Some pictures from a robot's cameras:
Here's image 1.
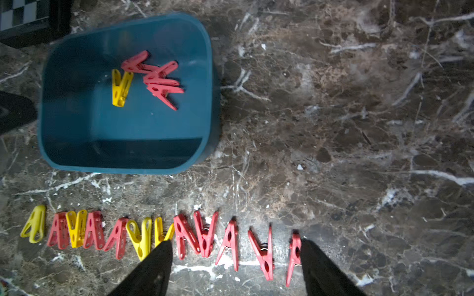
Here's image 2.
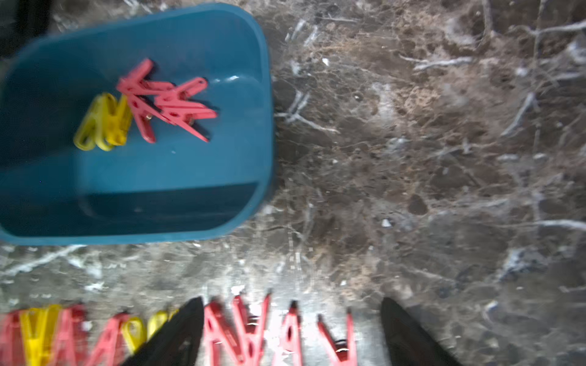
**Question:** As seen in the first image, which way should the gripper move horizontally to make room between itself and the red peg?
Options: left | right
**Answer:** right

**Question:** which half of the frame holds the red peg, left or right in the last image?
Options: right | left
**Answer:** left

